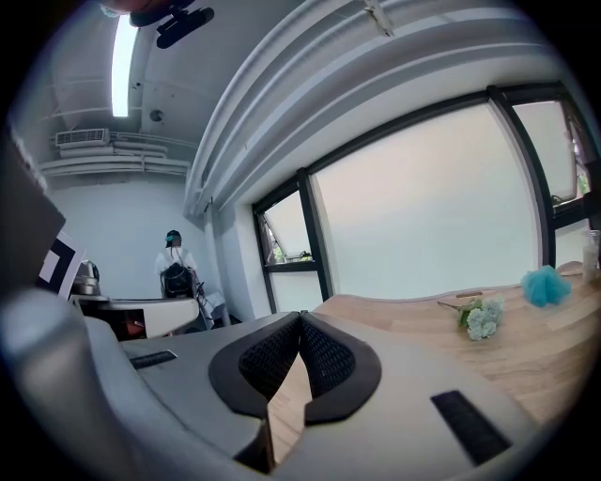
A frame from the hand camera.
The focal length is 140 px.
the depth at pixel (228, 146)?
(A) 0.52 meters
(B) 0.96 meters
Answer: (B) 0.96 meters
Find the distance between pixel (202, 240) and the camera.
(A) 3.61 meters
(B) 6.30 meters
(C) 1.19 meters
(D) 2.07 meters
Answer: (D) 2.07 meters
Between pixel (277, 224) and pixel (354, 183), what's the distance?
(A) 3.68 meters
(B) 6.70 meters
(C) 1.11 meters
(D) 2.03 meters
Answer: (C) 1.11 meters
